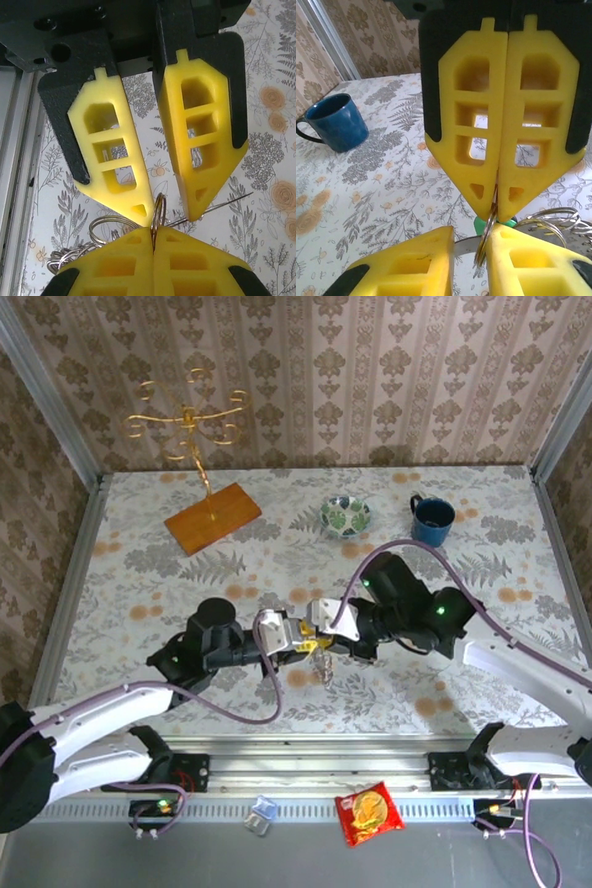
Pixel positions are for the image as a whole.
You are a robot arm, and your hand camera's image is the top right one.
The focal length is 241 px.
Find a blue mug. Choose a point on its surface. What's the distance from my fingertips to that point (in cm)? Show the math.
Where the fingertips would meet: at (469, 236), depth ≈ 9.4 cm
Blue mug: at (331, 126), depth ≈ 42.8 cm
Forward = object depth − fingertip depth = 42.8 − 9.4 = 33.4 cm
Right of the fingertips ≈ -24.2 cm
Down from the fingertips ≈ -7.3 cm
Total distance = √(forward² + right² + down²) = √(33.4² + (-24.2)² + (-7.3)²) = 41.9 cm
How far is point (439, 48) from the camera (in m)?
0.072
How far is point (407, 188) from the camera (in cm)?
36.9
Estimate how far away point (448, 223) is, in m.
0.309
